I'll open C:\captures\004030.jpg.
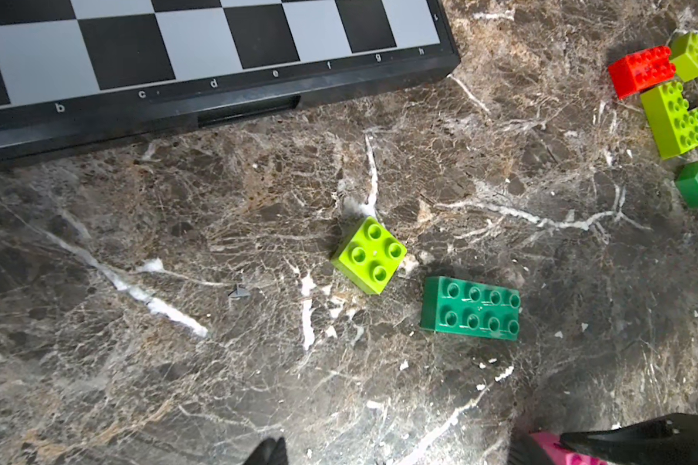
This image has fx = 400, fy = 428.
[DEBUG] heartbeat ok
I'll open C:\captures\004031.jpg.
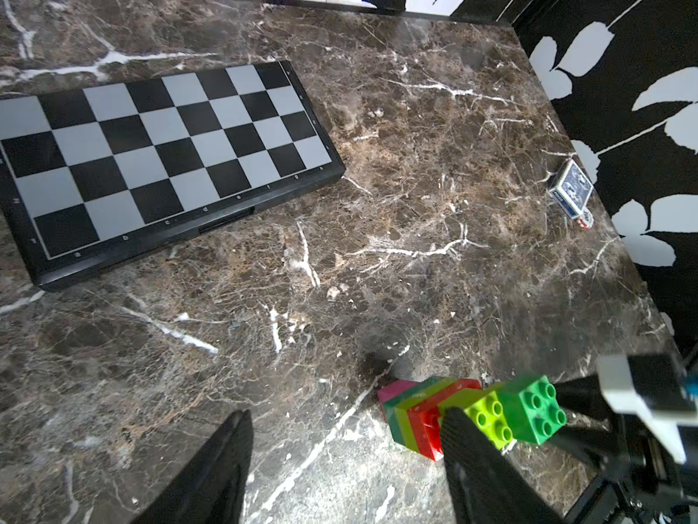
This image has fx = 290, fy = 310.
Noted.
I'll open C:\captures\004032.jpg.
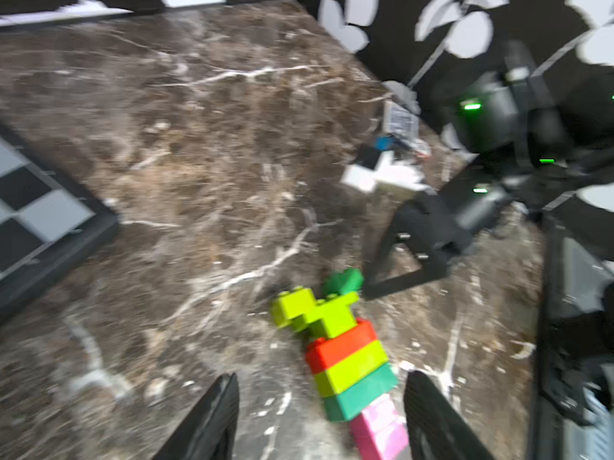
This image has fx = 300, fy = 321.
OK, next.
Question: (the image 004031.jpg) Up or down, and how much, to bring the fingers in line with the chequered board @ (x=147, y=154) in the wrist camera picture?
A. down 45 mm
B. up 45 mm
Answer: B. up 45 mm

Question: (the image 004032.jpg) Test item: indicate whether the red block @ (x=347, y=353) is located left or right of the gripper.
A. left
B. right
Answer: B. right

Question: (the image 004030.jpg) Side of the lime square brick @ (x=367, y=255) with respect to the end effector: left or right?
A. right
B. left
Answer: B. left

